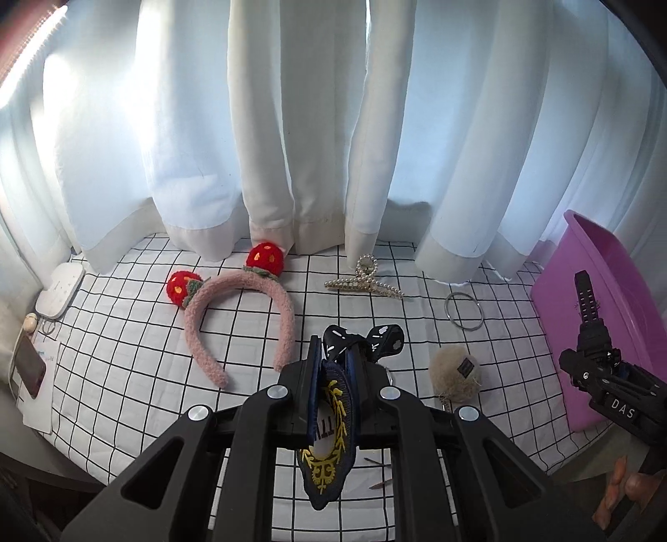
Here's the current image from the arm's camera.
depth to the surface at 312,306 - 35 centimetres
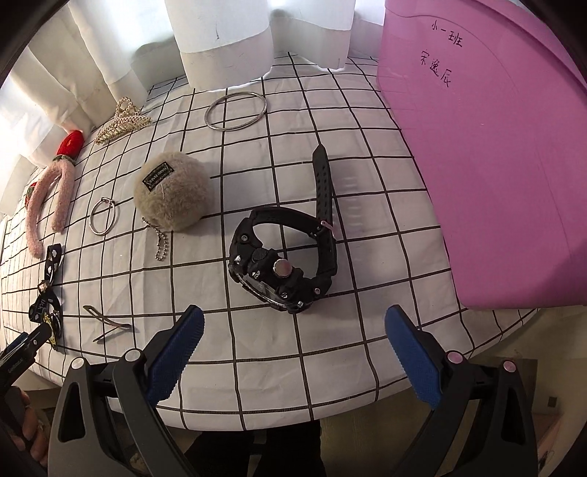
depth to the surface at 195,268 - 17 centimetres
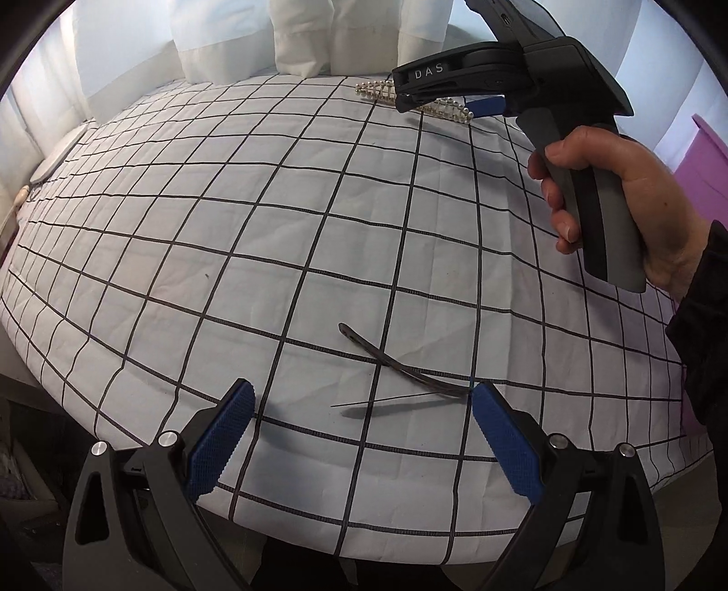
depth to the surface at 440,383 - 13 centimetres
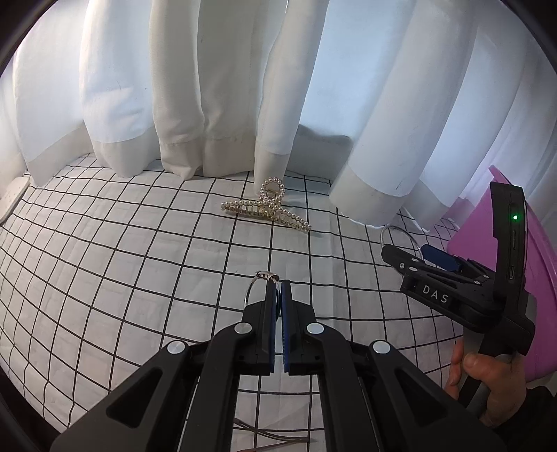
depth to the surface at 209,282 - 21 centimetres
